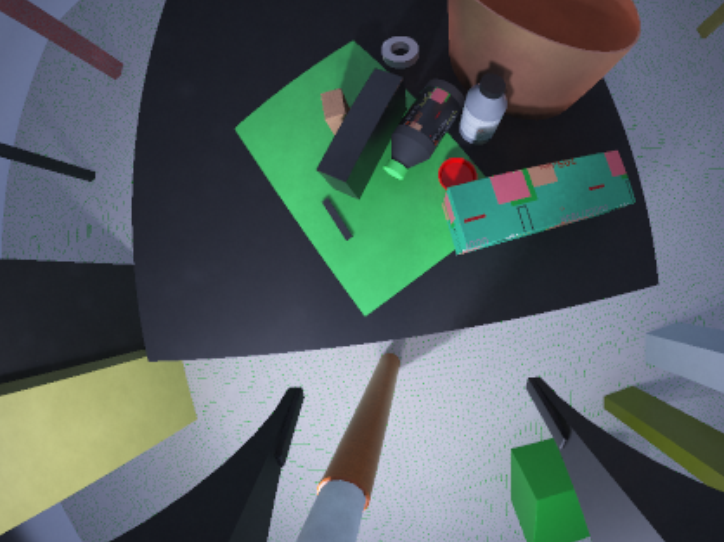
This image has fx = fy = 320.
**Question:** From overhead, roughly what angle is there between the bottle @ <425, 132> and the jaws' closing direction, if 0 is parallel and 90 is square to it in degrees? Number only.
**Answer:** 57

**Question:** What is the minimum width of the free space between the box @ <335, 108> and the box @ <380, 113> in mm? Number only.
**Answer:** 12

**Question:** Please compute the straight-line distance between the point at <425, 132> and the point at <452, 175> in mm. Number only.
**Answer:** 81

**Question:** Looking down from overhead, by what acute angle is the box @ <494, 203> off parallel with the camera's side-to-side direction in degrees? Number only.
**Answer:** 15

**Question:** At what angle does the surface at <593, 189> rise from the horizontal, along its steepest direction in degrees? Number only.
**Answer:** 0

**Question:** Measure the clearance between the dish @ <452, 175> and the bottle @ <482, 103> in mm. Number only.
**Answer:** 33

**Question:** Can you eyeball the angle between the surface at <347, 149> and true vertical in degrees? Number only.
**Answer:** 90

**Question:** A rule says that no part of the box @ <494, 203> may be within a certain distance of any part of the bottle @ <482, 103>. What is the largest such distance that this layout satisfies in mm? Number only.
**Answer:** 75

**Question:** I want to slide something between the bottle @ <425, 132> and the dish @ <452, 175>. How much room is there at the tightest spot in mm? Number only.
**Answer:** 20

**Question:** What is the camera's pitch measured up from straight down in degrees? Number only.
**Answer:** 10

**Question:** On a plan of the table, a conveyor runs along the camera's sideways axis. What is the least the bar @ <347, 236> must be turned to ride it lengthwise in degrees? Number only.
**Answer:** 57

